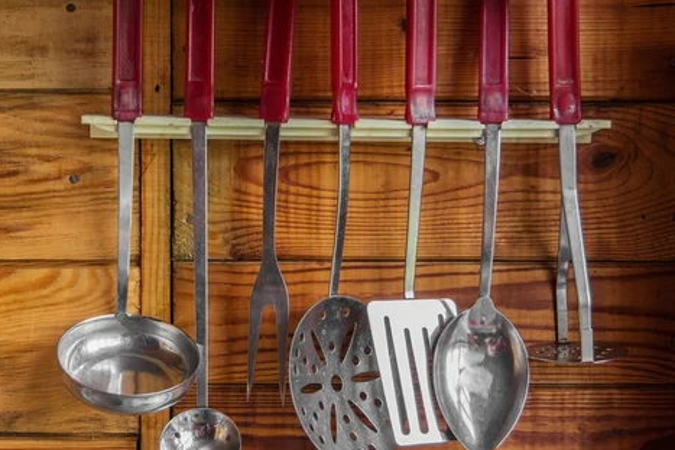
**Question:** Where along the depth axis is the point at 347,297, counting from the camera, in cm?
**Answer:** ~81.2 cm

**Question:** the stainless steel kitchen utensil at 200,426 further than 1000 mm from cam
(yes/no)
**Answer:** No

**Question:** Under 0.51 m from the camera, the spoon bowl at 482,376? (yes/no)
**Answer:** No

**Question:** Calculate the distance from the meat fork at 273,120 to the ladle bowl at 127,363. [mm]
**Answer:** ~189 mm

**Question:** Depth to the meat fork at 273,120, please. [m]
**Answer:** ~0.788 m

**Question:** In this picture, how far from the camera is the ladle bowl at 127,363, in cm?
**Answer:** ~81.1 cm

